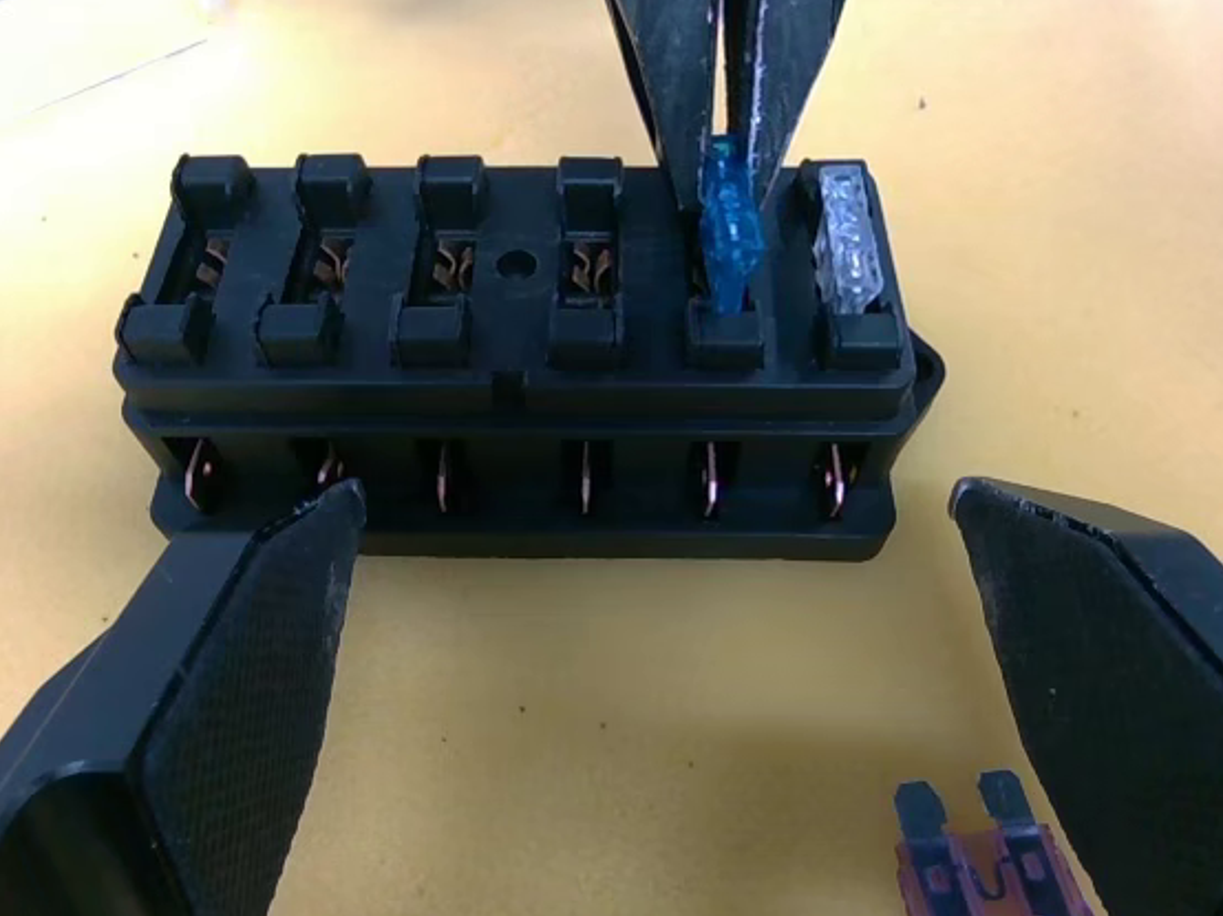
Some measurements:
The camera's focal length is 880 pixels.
Work out how far the purple fuse near column 996, row 892 is from the camera's viewpoint. Use inches. Answer in a sentence. -> From the viewpoint of this photo, the purple fuse near column 996, row 892 is 3.3 in away.
Please tell me the depth of the grey fuse near column 844, row 243 as seen from the camera. Use inches. Answer in a sentence. -> The camera sees the grey fuse near column 844, row 243 at a depth of 3.7 in.
What depth would a depth sensor at the camera report for the black fuse box? Use inches. Answer in a sentence. -> In this image, the depth of the black fuse box is roughly 3.8 in.
how long is the thing, the blue fuse near column 727, row 243
Use inches. Answer in a sentence. -> Lengthwise, the blue fuse near column 727, row 243 comes in at around 0.8 in.
